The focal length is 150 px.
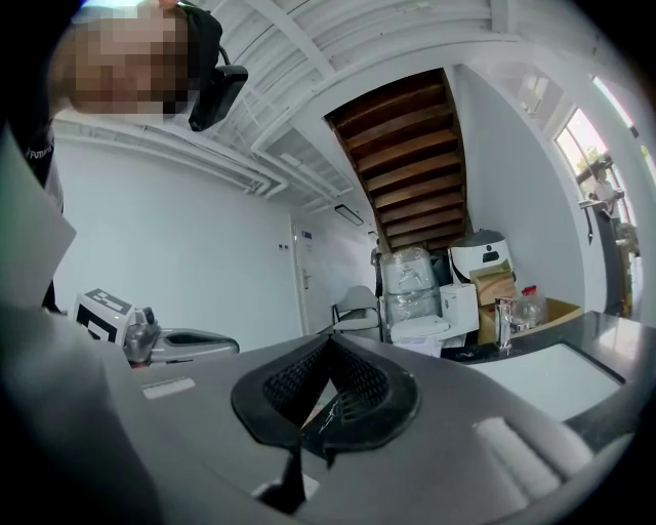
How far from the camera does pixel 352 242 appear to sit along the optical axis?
4.33 meters

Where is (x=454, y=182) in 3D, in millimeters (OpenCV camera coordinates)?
(1548, -954, 1480)

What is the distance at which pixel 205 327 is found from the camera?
125.4 cm

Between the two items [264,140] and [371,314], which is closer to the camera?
[264,140]

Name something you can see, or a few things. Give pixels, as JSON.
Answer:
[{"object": "faucet", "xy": [501, 320]}]

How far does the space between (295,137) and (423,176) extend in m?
1.66

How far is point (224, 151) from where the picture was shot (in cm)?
126.1

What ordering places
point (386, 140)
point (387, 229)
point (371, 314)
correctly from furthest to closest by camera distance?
point (371, 314)
point (387, 229)
point (386, 140)

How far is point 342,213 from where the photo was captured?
3.23m

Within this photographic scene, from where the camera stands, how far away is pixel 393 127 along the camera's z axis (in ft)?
4.07

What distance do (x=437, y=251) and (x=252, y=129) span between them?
3.07 metres

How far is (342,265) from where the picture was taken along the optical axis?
3.64 meters

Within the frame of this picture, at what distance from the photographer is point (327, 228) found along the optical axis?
3.47m

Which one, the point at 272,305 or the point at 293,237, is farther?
the point at 293,237

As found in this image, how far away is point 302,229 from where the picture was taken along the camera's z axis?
2800 millimetres

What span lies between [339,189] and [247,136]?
5.732 ft

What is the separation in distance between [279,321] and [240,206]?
5.427 feet

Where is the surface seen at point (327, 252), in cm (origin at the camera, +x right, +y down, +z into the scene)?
(-1.9, -14.7, 326.7)
